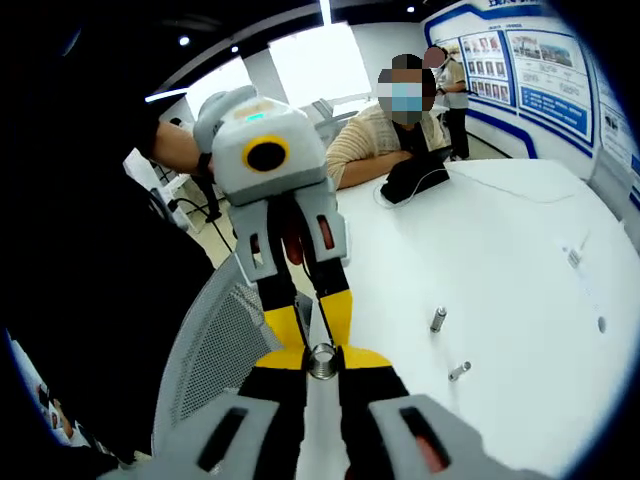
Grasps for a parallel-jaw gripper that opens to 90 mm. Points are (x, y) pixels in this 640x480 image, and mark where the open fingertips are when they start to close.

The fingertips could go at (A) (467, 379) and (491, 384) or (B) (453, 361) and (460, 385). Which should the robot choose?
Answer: B

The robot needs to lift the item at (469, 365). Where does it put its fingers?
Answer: [[452, 362], [465, 381]]

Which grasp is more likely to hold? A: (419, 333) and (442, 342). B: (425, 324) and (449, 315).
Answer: B

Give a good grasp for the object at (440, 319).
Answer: [[426, 317], [449, 325]]

